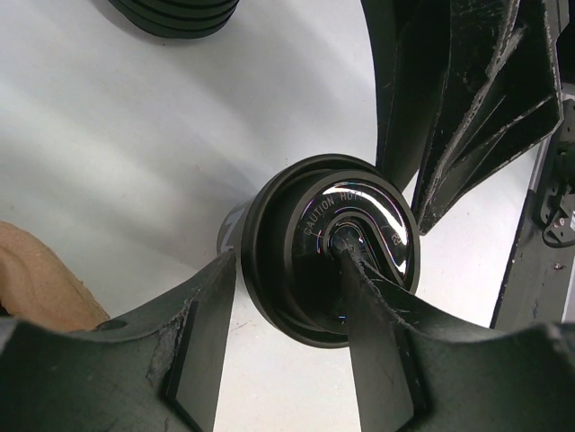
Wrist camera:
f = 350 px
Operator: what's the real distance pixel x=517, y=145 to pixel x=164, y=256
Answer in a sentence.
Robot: As the crow flies, pixel x=517, y=145 to pixel x=164, y=256 is 19.7 centimeters.
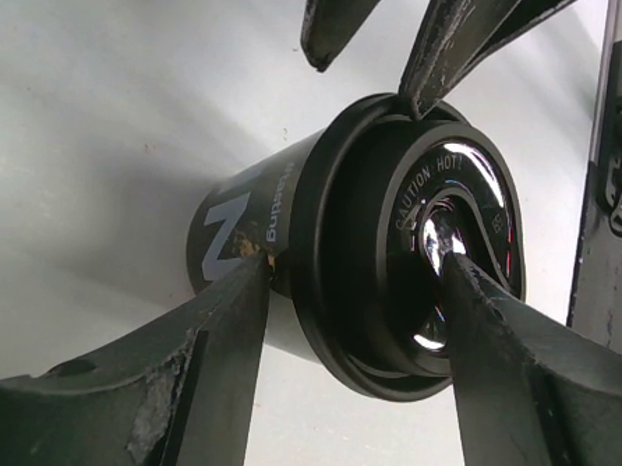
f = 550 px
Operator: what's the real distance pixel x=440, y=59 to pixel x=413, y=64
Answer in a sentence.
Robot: As the crow flies, pixel x=440, y=59 to pixel x=413, y=64 is 0.7 centimeters.
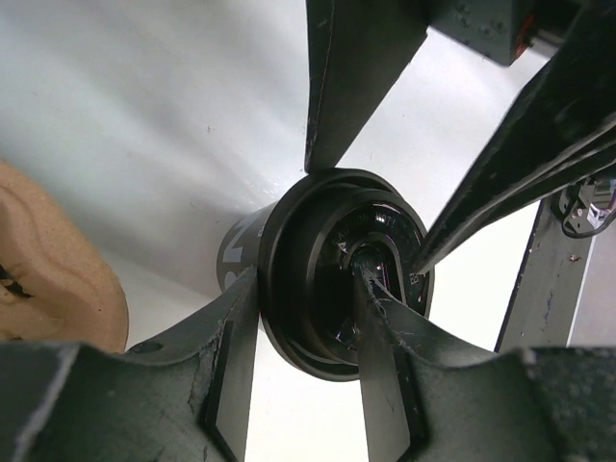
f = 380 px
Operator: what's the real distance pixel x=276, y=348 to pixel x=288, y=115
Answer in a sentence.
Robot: As the crow flies, pixel x=276, y=348 to pixel x=288, y=115 is 16.5 centimeters.
